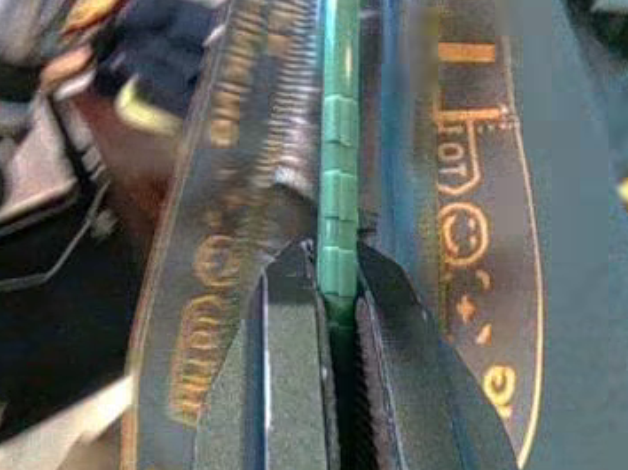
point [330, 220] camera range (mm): 88
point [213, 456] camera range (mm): 70
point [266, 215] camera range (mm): 128
